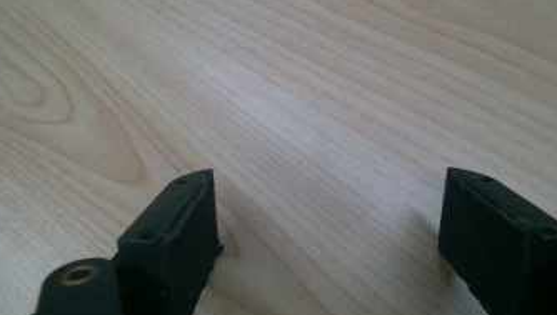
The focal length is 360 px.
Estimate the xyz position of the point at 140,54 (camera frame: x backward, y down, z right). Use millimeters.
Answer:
(-143, -40, -52)

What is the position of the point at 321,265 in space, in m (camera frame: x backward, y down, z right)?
(-0.103, 0.031, 0.012)

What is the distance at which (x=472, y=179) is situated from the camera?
0.080 meters

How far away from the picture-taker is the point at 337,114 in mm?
127

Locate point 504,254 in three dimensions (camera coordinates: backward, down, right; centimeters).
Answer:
(-6.5, 1.8, 4.3)

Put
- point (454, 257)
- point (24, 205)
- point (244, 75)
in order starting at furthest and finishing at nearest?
point (244, 75)
point (24, 205)
point (454, 257)

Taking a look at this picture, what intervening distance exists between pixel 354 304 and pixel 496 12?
0.440 feet

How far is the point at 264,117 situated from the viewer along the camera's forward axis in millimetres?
128

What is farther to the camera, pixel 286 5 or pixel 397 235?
pixel 286 5

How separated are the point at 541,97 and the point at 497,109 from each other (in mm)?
18

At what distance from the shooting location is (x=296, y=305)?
3.87 inches

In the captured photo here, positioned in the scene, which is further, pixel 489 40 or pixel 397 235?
pixel 489 40

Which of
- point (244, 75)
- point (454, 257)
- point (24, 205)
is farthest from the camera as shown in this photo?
point (244, 75)

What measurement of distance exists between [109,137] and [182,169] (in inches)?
1.13

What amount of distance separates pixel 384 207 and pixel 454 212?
0.030 meters

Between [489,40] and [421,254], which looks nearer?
[421,254]

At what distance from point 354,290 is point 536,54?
119 millimetres

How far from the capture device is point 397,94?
130 millimetres

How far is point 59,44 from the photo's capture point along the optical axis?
14.7 cm

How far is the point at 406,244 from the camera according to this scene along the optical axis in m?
0.105

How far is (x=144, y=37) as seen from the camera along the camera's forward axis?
147 mm

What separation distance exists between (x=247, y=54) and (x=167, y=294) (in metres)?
0.101

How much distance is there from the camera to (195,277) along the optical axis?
0.075 m
